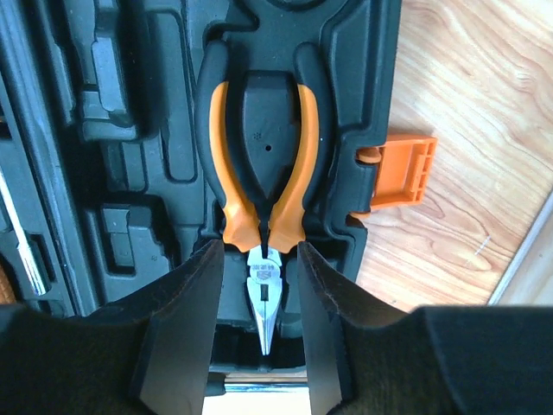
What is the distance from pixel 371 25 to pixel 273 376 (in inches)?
9.39

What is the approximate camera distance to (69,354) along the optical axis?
0.042m

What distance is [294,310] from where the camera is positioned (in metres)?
0.192

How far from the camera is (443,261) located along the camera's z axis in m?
0.206

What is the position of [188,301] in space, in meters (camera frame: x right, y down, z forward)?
(-0.022, 0.025, 0.088)

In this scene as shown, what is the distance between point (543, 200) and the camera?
0.186 metres

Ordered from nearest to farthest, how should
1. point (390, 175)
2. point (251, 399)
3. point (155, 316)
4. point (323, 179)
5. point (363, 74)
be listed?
point (155, 316) < point (363, 74) < point (323, 179) < point (390, 175) < point (251, 399)

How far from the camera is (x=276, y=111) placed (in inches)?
5.89

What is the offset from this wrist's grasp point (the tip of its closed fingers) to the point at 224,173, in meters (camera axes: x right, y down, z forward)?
(-0.016, -0.034, 0.000)

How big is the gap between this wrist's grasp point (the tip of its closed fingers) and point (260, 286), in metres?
0.037

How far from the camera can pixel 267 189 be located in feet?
0.544

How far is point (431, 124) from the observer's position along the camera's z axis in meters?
0.169

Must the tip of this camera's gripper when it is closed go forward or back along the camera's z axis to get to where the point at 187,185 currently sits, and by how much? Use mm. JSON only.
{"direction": "forward", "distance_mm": 31}

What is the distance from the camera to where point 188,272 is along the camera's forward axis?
4.06 inches

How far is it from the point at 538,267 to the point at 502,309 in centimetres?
19.6

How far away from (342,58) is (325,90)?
1.4cm

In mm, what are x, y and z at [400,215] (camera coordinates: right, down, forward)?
(73, 6, 193)

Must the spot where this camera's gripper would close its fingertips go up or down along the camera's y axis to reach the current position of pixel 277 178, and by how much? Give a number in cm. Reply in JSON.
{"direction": "up", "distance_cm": 3.2}

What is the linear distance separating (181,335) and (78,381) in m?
0.037

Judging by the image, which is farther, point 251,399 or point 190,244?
point 251,399

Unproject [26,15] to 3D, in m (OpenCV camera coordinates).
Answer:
(-0.094, -0.072, 0.127)

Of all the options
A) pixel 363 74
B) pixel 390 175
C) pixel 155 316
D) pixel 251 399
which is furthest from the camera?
pixel 251 399

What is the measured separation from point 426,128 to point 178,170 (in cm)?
13.0

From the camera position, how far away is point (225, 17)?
0.134 meters

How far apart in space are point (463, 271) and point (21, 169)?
25.3 centimetres

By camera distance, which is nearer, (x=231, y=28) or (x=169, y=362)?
(x=169, y=362)
